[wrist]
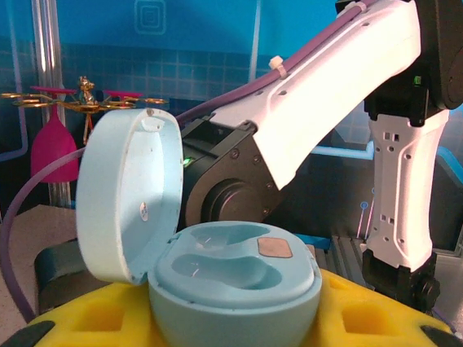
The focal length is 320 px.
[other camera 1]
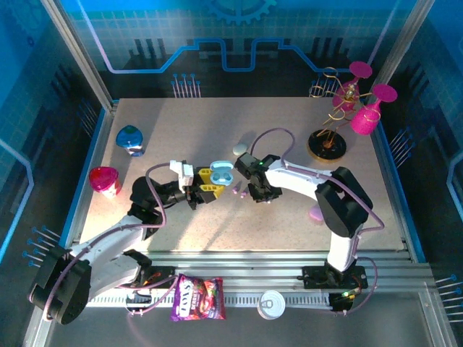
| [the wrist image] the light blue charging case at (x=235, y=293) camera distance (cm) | 6.2 |
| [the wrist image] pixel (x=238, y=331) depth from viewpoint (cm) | 6.1 |
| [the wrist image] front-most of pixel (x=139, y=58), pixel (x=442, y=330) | pixel (x=442, y=330) |
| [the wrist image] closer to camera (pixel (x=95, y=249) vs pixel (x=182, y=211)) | pixel (x=95, y=249) |
